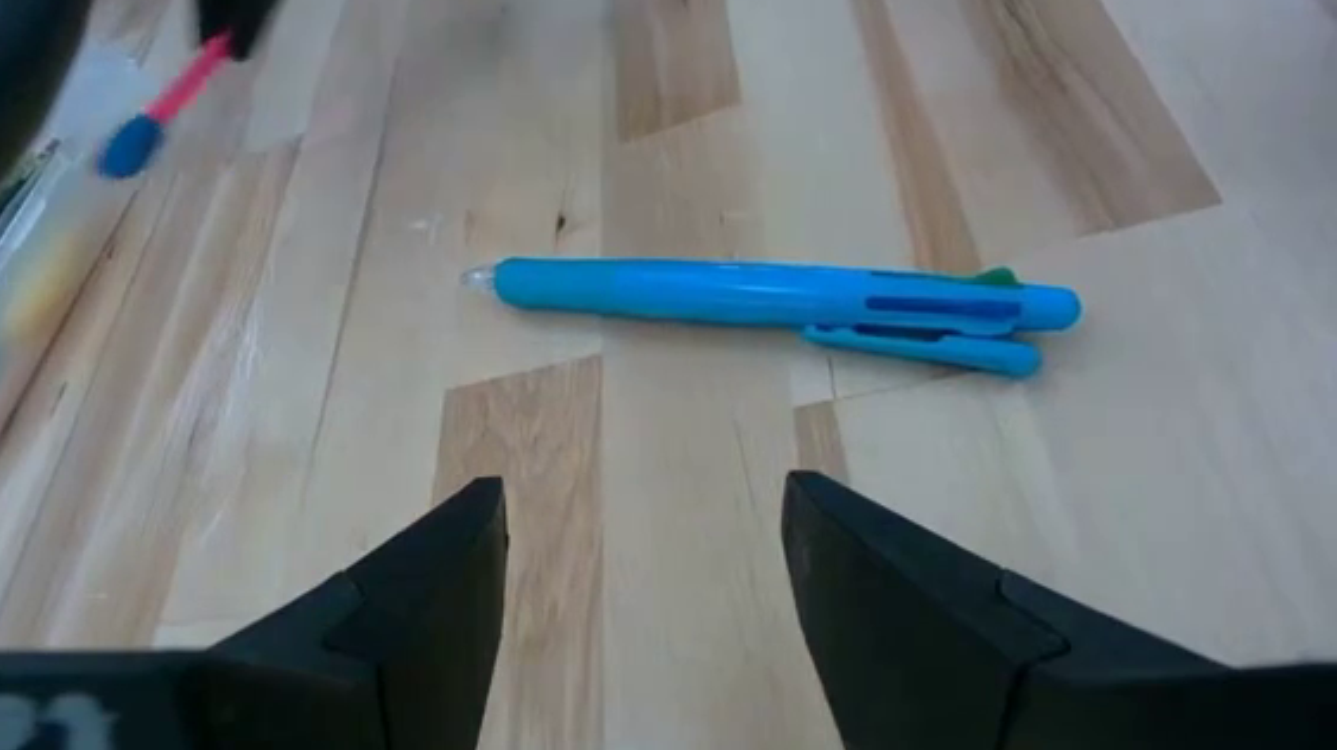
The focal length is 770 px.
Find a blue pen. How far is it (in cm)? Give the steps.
Position in the image: (770, 300)
Opposite edges: (549, 259), (1061, 330)
Apparent size = √((1061 - 549)² + (330 - 259)²) = 517 px
True size ≈ 11.7 cm
Distance from the camera = focal length · true size / apparent size = 770 · 11.7 / 517 = 17.4 cm
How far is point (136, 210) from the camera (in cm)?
34.7
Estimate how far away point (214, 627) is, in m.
0.200
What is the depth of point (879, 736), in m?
0.080
